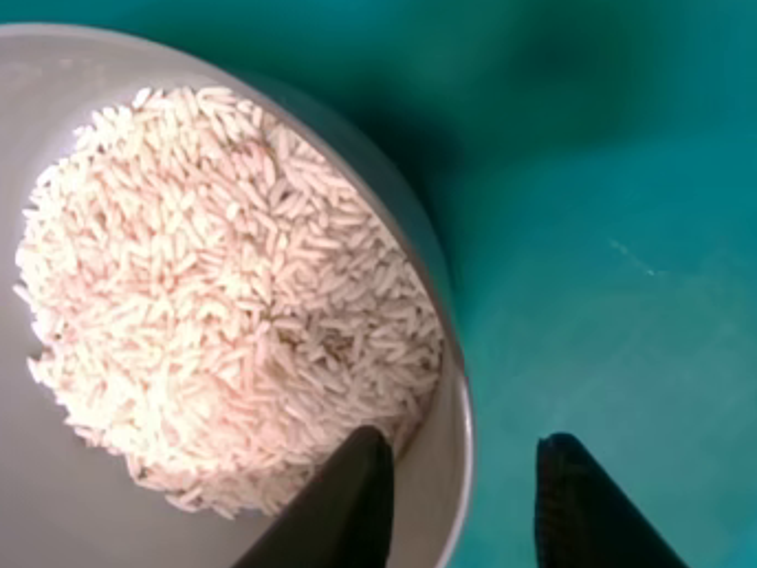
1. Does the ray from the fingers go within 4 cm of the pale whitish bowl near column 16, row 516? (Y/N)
N.
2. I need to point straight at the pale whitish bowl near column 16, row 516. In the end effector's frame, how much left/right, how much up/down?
Left 3.4 in / down 1.6 in.
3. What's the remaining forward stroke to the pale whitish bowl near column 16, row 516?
Approx. 1.0 in.
